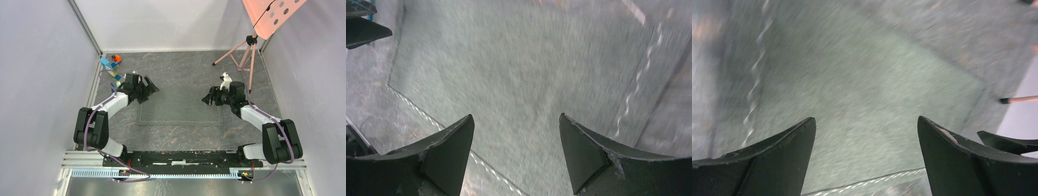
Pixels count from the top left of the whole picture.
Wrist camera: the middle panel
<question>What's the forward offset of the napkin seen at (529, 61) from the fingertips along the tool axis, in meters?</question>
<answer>Around 0.100 m to go.</answer>
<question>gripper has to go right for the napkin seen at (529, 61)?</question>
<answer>Yes</answer>
